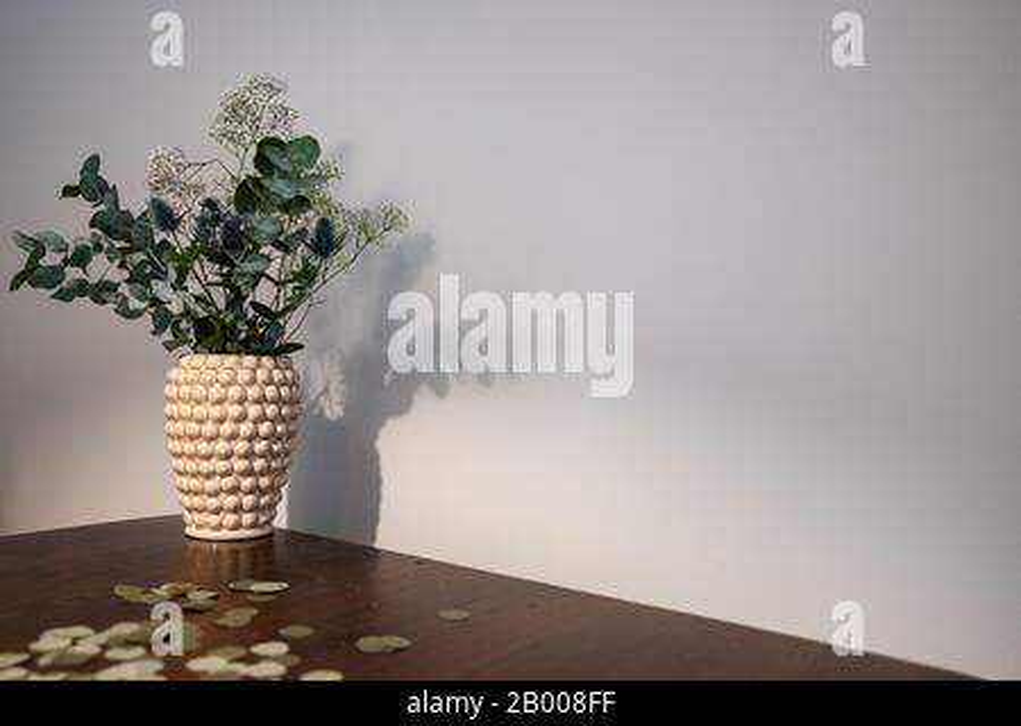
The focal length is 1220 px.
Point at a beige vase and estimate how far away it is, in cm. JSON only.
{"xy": [232, 441], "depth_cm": 136.4}
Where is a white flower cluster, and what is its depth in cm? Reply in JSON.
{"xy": [252, 114], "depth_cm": 143.2}
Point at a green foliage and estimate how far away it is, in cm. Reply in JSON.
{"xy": [214, 237], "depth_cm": 134.9}
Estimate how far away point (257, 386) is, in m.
1.36
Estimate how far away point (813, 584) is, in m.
1.30
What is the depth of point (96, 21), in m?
1.97
